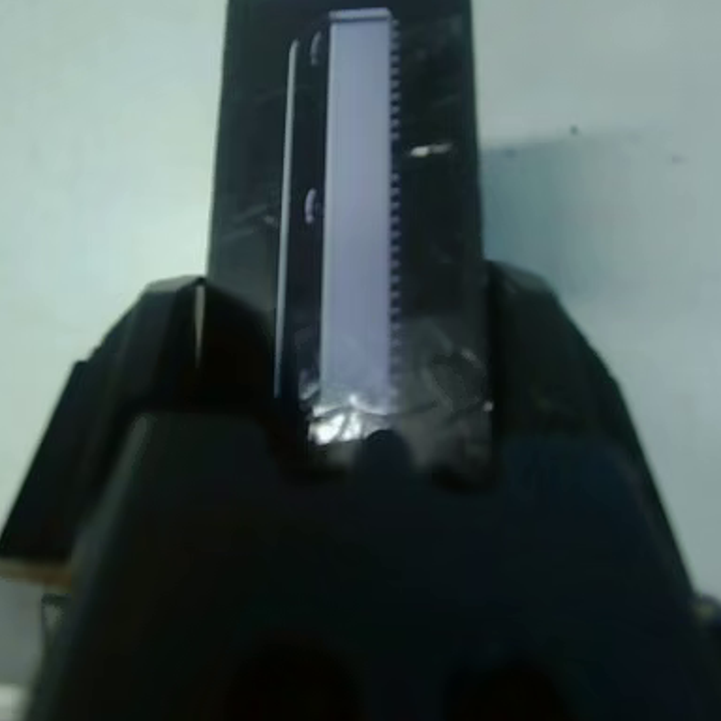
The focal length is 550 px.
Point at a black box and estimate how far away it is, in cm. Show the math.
Pixel: (344, 233)
Endpoints: (213, 220), (478, 205)
Apparent span = sqrt((478 - 213)^2 + (220 - 205)^2) = 265 px
Real span: about 4.9 cm
Distance from the camera = focal length * real span / apparent span = 550 * 4.9 / 265 = 10.2 cm
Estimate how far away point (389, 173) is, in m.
0.099
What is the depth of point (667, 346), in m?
0.180
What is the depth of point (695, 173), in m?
0.180
